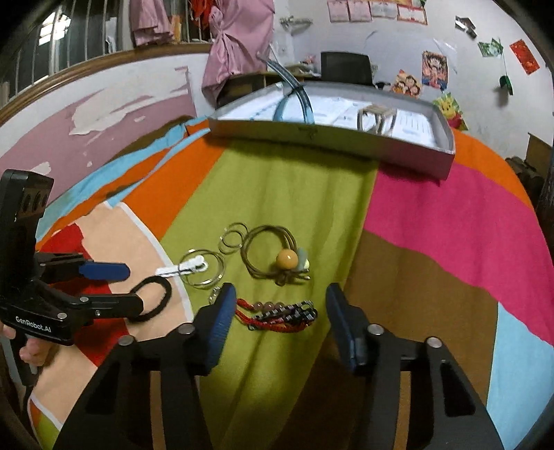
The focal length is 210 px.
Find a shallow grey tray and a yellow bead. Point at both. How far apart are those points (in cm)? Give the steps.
Shallow grey tray: at (431, 161), depth ~ 16.1 cm
Yellow bead: at (287, 260), depth ~ 16.7 cm
Difference in the image plane ~ 17.0 cm
Depth difference = 16.7 - 16.1 = 0.6 cm
Total distance = sqrt(difference in the image plane**2 + depth difference**2) = sqrt(17.0**2 + 0.6**2) = 17.0 cm
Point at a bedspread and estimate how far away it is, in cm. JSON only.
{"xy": [450, 260], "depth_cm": 12.9}
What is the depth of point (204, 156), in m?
0.29
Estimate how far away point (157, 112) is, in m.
0.84
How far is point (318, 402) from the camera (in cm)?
9.4
